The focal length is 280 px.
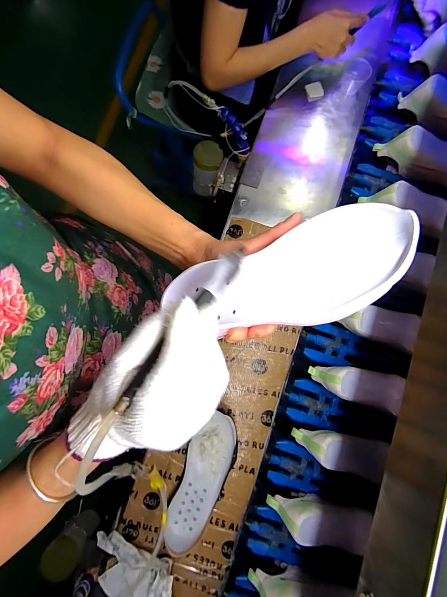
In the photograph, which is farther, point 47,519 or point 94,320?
point 94,320

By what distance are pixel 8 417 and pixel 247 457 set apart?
1.601 ft

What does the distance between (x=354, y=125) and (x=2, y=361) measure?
792mm

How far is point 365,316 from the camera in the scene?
54.6cm

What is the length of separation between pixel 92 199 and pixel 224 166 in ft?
1.53

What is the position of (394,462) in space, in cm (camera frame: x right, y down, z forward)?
(32.6, 31.3, 52.8)

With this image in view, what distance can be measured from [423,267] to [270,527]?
628 mm

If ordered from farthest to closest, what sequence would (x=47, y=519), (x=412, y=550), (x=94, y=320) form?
(x=412, y=550) → (x=94, y=320) → (x=47, y=519)

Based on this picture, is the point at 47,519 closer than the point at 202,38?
Yes

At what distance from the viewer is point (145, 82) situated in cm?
92.1

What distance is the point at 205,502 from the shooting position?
1.766 feet

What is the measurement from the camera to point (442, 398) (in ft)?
1.82

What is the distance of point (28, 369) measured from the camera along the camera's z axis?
0.20 metres

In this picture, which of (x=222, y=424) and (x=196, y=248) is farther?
(x=222, y=424)

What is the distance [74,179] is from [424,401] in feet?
2.35

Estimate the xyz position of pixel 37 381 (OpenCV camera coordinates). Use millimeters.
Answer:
(-143, 63, 212)

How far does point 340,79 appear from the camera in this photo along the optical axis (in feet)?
2.15

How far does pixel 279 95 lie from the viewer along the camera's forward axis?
2.130 ft

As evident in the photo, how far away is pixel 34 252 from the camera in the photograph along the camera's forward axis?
202 mm

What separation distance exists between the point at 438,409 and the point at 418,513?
0.20m

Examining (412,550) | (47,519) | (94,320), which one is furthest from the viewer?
(412,550)

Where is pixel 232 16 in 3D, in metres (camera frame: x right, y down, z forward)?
(0.017, -0.524, 0.514)

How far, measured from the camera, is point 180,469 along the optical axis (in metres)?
0.56
